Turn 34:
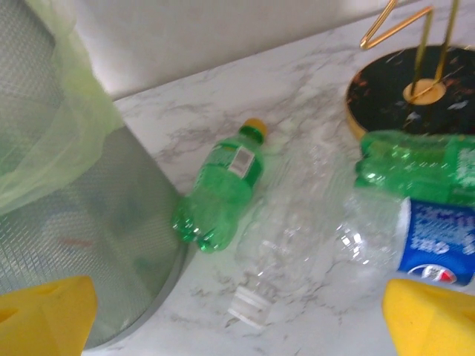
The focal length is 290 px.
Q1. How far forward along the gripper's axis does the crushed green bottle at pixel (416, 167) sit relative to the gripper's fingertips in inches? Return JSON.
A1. {"result_in": 5.6}

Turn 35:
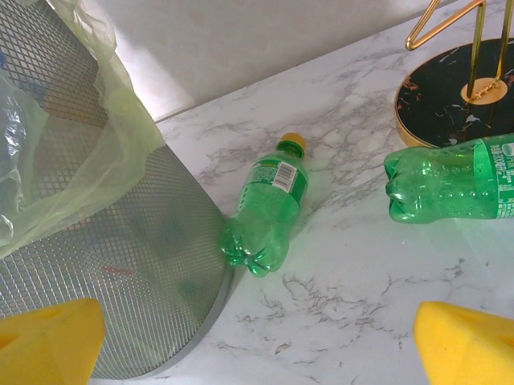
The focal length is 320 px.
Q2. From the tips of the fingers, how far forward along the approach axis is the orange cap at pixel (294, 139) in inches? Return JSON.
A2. {"result_in": 10.6}

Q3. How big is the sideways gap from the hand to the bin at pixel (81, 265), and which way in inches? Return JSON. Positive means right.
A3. {"right_in": -4.1}

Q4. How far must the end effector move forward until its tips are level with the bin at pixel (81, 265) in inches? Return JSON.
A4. {"result_in": 3.1}

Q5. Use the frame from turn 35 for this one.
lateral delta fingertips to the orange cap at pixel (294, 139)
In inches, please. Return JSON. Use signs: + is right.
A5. {"right_in": 1.5}

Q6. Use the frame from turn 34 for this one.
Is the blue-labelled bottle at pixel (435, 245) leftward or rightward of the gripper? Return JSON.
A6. {"result": "right"}

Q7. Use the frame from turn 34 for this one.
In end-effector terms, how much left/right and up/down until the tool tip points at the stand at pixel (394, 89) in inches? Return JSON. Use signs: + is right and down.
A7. {"right_in": 6.5, "down_in": -1.2}

